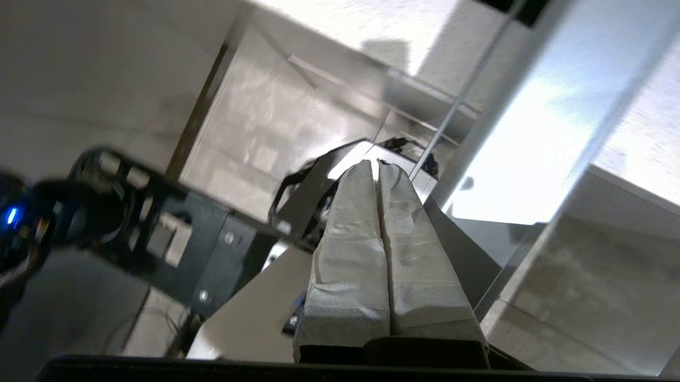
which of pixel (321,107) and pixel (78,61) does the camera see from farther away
pixel (321,107)
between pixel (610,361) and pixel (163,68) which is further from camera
pixel (610,361)
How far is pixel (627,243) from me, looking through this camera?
1.097m
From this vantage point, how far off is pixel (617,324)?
1.142m
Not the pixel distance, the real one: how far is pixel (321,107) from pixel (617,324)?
1.256m
